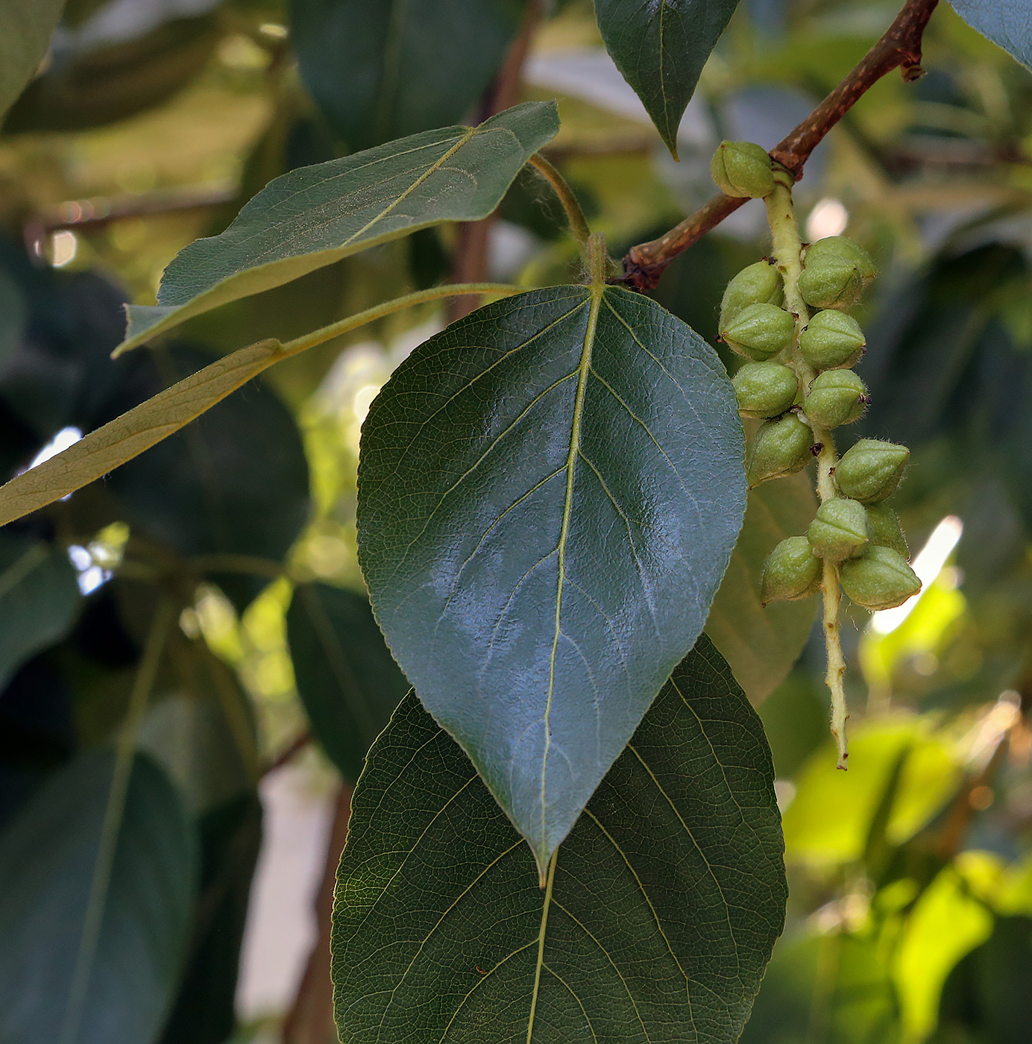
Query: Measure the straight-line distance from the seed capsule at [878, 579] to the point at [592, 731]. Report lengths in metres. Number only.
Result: 0.039
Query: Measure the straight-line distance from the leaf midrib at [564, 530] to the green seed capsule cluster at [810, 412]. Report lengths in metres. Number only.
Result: 0.033
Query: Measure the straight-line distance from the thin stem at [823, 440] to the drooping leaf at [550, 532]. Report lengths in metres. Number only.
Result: 0.036
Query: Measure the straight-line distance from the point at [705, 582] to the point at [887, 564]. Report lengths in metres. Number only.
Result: 0.022
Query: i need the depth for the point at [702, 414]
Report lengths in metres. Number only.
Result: 0.199
